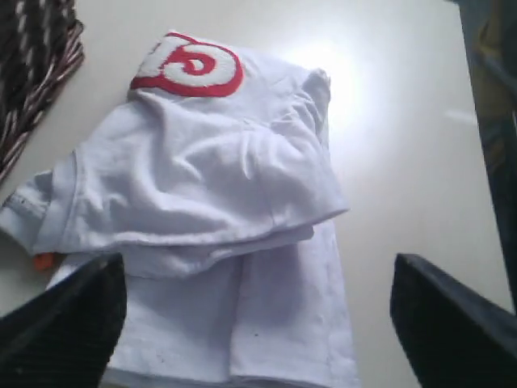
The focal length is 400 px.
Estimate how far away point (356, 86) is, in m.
0.46
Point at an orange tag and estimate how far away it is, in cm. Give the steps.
Location: (44, 260)
Endpoints: (33, 262), (54, 262)
Span in pixels = 54 − 33 = 21 px
True span ≈ 1.4 cm
Depth = focal length × true span / span in pixels = 400 × 1.4 / 21 = 26.7 cm
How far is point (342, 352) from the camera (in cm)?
25.9
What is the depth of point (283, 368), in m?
0.23
